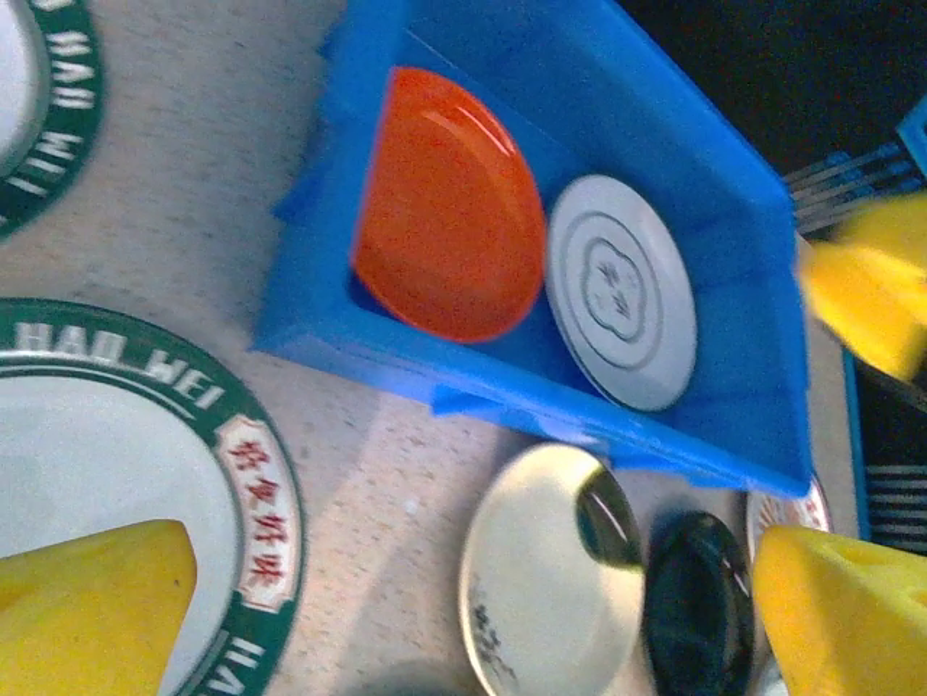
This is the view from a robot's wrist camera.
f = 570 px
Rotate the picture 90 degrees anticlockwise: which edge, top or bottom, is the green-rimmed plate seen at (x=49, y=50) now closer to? bottom
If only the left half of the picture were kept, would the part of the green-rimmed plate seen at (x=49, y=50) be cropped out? no
